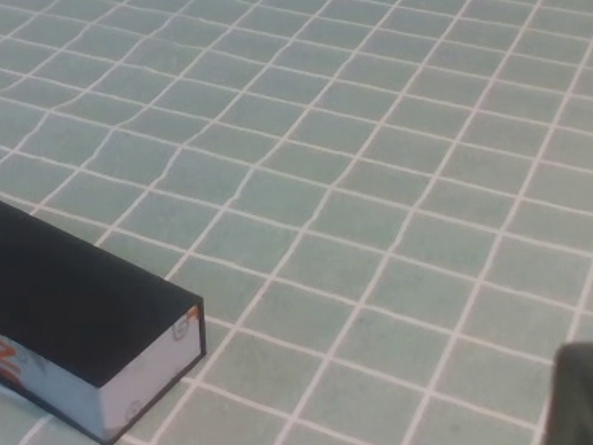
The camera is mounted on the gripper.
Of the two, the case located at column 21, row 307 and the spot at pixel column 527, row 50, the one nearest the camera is the case located at column 21, row 307.
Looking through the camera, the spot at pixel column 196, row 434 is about 432 mm away.
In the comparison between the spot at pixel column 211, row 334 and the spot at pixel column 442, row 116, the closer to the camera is the spot at pixel column 211, row 334.
